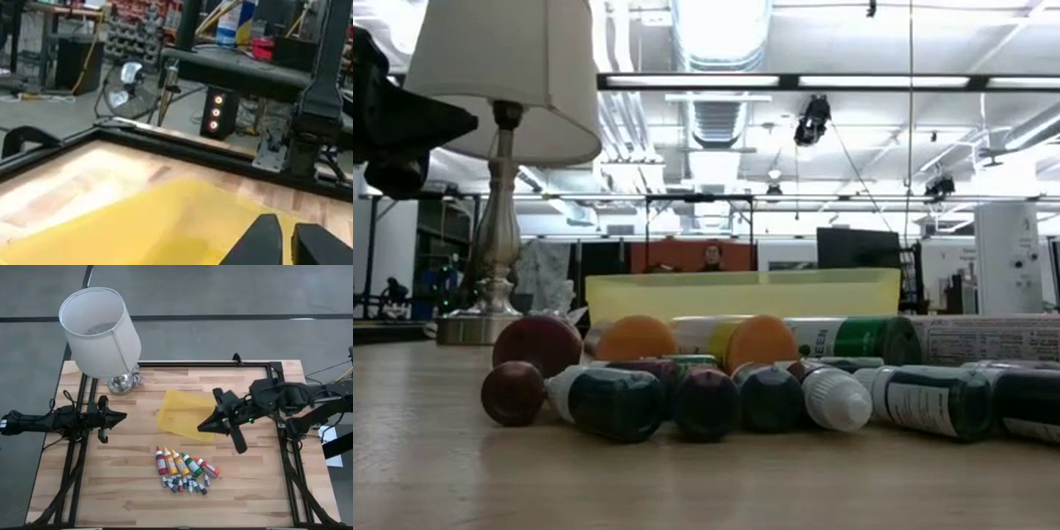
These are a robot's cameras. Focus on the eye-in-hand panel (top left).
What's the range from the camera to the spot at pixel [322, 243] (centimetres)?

8.4

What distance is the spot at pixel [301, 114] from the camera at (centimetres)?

71.3

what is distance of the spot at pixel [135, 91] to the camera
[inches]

132.7

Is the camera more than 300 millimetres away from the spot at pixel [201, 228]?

Yes.

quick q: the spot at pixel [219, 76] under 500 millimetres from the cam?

No.

